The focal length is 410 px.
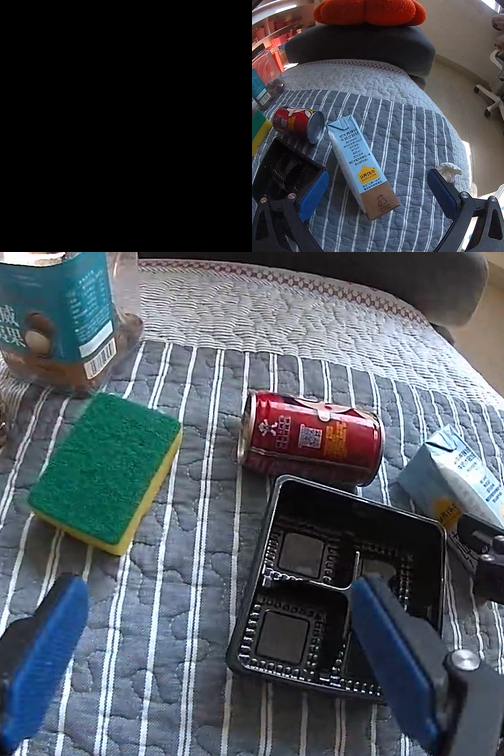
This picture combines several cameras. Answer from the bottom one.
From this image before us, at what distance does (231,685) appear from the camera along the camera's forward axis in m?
0.20

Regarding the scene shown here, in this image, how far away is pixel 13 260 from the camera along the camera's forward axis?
167 millimetres

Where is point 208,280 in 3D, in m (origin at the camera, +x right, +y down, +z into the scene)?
(-0.039, -0.216, 0.350)

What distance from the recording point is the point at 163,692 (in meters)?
0.19

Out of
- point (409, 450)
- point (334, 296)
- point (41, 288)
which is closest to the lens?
point (41, 288)

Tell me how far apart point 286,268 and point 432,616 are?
14.52 inches

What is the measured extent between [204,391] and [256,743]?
0.764 ft

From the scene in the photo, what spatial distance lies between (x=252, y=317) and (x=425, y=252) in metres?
0.23

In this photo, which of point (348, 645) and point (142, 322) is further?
point (142, 322)

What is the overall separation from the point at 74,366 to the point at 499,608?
345 mm

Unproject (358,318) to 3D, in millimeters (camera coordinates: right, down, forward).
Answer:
(110, -182, 366)

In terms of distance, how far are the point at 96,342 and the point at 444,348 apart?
0.34m

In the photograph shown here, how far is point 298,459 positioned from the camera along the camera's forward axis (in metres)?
0.24

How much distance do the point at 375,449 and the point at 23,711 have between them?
0.745 ft

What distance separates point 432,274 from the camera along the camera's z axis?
0.38 metres

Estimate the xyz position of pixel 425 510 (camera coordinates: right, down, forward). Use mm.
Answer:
(123, 6, 269)

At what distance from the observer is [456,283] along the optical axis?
38.5cm

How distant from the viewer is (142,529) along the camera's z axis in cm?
23.4

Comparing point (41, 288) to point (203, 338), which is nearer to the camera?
point (41, 288)

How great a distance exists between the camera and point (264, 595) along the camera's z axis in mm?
228

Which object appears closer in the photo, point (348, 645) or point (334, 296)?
point (348, 645)

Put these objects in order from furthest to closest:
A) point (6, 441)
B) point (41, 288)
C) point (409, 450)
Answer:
1. point (409, 450)
2. point (6, 441)
3. point (41, 288)

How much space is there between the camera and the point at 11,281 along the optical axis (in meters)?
0.18
